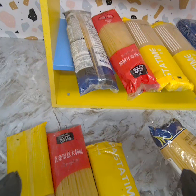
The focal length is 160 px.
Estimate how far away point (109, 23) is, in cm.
42.7
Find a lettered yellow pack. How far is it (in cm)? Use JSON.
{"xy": [113, 175], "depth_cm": 33.3}
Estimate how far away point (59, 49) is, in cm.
38.0
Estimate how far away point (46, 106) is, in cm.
44.5
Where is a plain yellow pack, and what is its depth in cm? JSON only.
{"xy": [30, 158], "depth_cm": 32.9}
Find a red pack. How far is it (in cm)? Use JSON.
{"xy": [69, 162], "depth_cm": 33.2}
